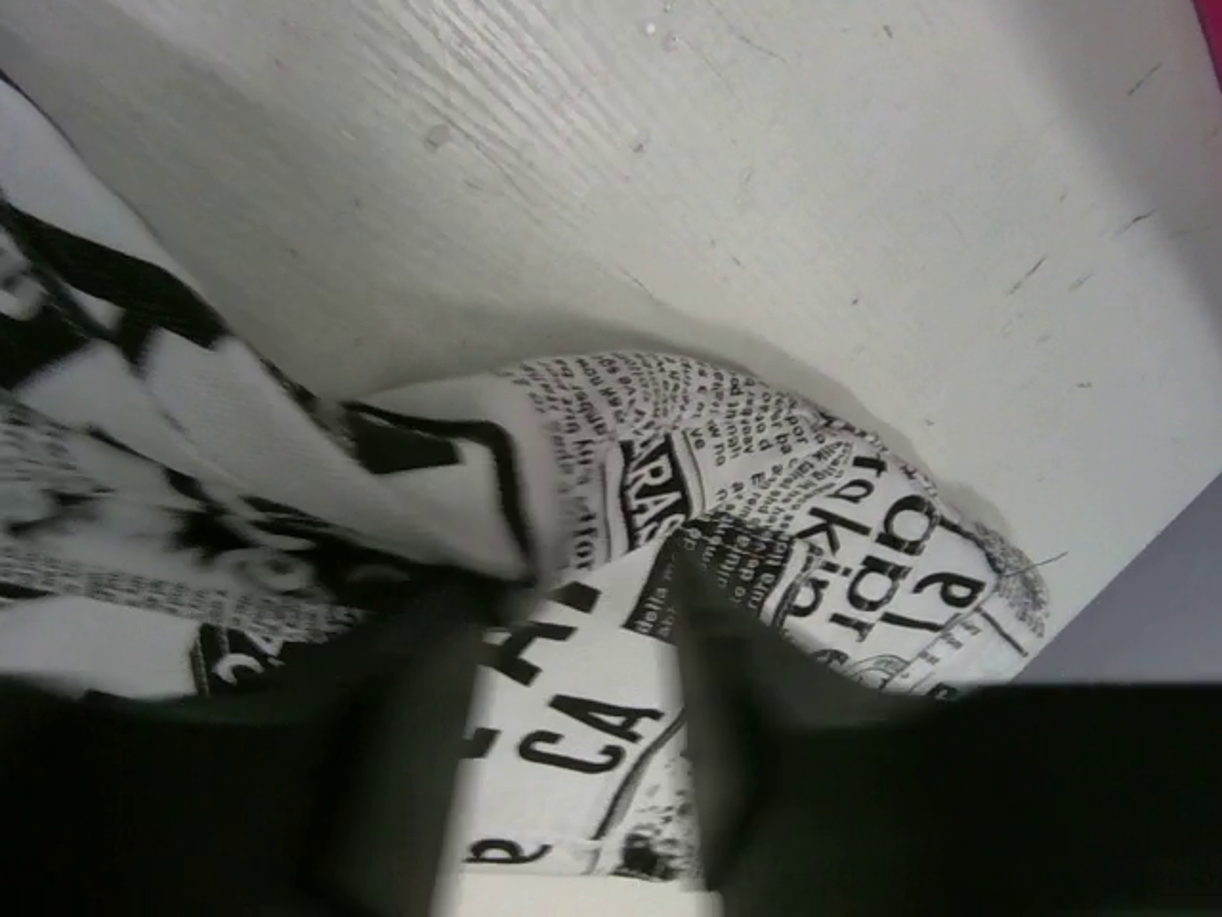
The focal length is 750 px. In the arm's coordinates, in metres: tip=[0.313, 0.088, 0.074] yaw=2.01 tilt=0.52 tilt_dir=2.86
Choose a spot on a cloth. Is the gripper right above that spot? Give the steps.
Cloth: pixel (138, 495)
Where the gripper would land: (509, 430)
Error right in the picture ≈ -0.078 m
Error up in the picture ≈ 0.016 m (measured parallel to the ground, though from here the point appears below the landing spot)
Picture right, in the arm's axes = (cos(yaw), sin(yaw)) = (cos(2.01), sin(2.01)) = (-0.425, 0.905)
Picture up, in the arm's axes = (-sin(yaw), cos(yaw)) = (-0.905, -0.425)
Move = error right × picture right + error up × picture up = -0.078 × (-0.425, 0.905) + 0.016 × (-0.905, -0.425) = (0.019, -0.077) m
Goal = tip + move = (0.313, 0.088) + (0.019, -0.077) = (0.332, 0.011) m
Length of the move = √(0.019² + (-0.077)²) = 0.079 m
Lined up (within 0.02 m)? 0.079 ≥ 0.02, so no
